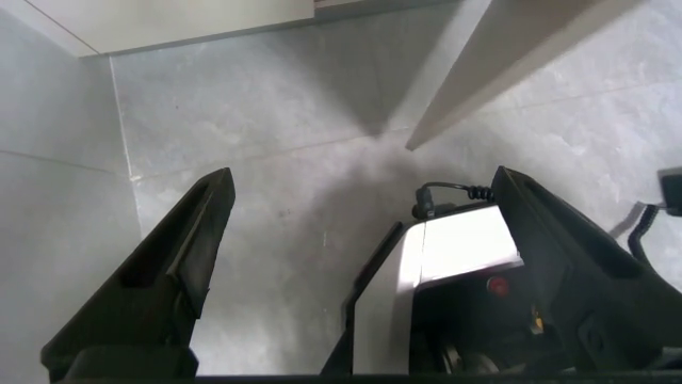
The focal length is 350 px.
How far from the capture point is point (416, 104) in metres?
0.787

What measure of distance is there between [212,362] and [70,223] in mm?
396

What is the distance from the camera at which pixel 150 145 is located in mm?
743

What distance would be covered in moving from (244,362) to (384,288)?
1.355 feet

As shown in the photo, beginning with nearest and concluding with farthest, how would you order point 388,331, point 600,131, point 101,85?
point 388,331 < point 101,85 < point 600,131

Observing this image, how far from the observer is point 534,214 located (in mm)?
121

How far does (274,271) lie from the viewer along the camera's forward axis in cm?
75.6

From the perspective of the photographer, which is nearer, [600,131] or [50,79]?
[50,79]

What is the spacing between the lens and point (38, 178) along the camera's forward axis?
49.5 cm

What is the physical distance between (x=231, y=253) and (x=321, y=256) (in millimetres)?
192

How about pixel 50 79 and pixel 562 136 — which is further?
pixel 562 136

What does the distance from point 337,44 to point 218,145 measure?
0.341 metres

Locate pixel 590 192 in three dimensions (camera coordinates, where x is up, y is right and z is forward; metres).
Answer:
(0.010, 0.589, 0.819)

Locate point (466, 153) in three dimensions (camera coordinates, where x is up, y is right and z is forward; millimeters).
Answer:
(99, 285, 795)

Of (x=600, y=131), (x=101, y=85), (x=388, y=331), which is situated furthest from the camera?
(x=600, y=131)

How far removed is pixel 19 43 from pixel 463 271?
0.731 meters

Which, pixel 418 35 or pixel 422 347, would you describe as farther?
pixel 418 35

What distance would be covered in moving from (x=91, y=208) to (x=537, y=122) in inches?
36.80

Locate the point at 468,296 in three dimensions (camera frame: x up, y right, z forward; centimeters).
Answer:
(-15.0, 19.2, 52.6)

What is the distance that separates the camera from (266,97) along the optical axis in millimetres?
760

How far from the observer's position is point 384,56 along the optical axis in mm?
780

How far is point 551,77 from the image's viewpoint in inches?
32.20

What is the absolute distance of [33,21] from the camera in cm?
52.0
